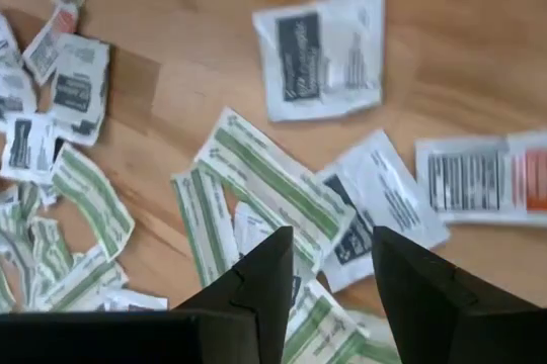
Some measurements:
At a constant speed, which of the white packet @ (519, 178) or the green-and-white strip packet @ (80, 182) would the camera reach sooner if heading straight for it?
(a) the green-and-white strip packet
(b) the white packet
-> b
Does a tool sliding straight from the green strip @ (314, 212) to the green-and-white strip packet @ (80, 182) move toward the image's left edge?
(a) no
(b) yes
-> b
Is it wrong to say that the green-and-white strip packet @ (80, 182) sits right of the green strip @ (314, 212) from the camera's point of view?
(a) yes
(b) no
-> a
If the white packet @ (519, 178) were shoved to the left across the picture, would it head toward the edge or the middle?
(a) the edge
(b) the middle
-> b
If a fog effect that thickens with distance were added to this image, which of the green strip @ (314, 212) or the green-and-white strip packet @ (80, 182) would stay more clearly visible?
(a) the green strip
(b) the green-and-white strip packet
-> a
